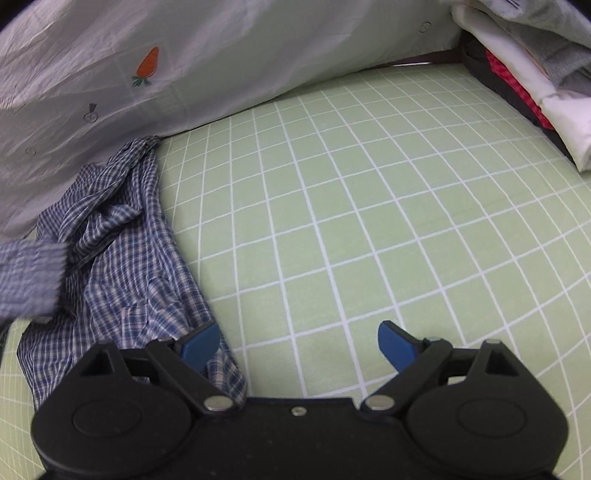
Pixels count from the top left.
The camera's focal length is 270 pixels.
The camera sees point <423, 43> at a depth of 13 inches.
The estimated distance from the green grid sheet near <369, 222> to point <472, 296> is 4 inches.
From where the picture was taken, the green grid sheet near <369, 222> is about 9 inches away.
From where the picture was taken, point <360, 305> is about 7 inches away.
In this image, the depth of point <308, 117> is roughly 13 inches.
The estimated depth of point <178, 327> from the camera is 7 inches.
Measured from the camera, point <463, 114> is 11 inches away.
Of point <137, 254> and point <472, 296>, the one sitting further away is point <137, 254>.
